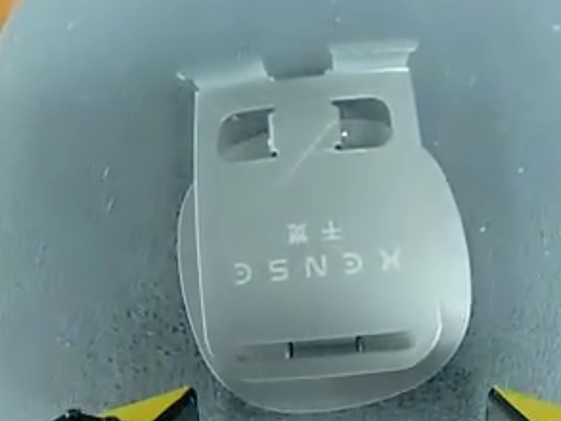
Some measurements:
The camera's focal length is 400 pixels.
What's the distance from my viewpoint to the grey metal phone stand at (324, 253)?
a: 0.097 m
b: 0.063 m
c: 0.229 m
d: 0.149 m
a
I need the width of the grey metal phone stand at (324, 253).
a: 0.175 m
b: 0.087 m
b
